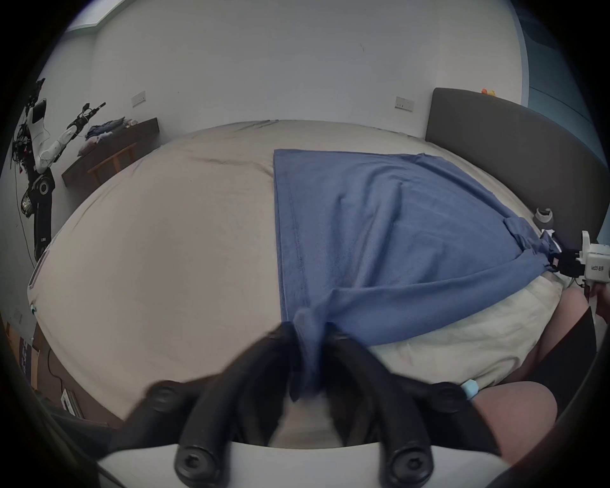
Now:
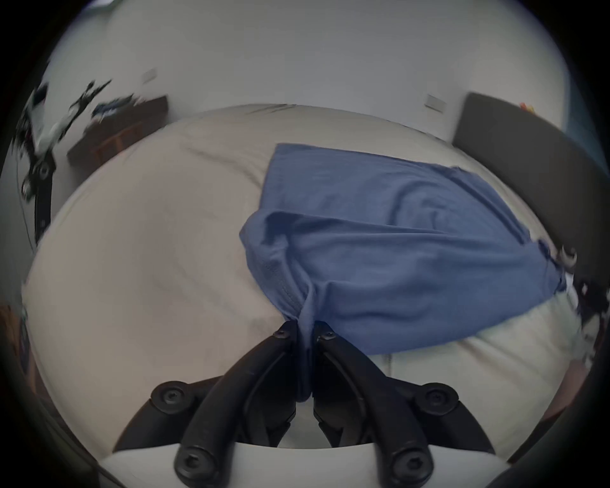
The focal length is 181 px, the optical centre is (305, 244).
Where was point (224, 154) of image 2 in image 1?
[233, 159]
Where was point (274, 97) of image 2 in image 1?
[257, 114]
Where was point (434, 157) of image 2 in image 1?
[402, 150]
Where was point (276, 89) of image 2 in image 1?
[259, 106]
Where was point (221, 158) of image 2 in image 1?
[232, 161]
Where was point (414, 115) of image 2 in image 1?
[385, 118]
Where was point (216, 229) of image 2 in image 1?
[247, 198]
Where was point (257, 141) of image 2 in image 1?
[256, 149]
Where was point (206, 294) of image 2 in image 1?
[250, 228]
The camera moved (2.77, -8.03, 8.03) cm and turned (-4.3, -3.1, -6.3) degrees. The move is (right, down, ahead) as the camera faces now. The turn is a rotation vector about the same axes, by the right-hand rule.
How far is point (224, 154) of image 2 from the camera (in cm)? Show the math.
Match in image 1: (233, 159)
Lens distortion: too large to triangulate
Estimated depth ≈ 30.3 cm
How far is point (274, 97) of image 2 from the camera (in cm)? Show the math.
Match in image 1: (257, 114)
Lens distortion: too large to triangulate
Estimated depth ≈ 91.6 cm
